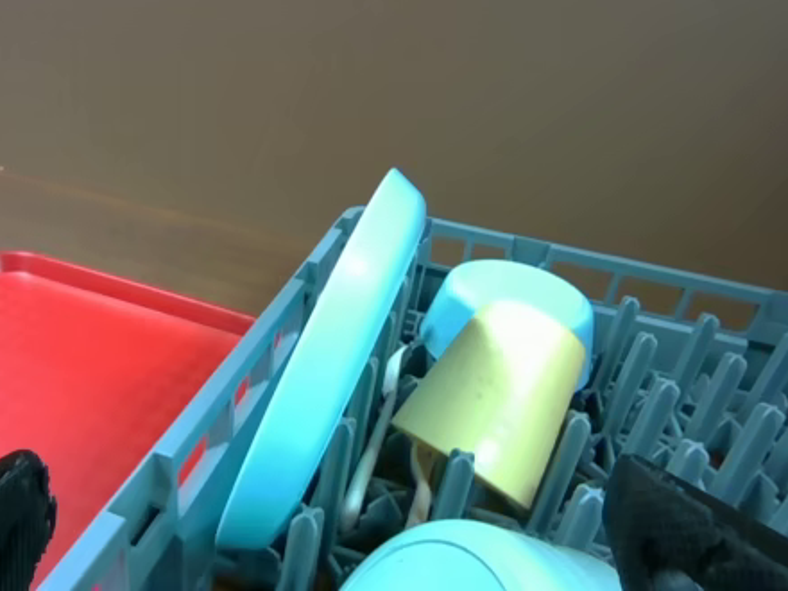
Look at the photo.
The real-world width of the yellow cup is close to 62 millimetres.
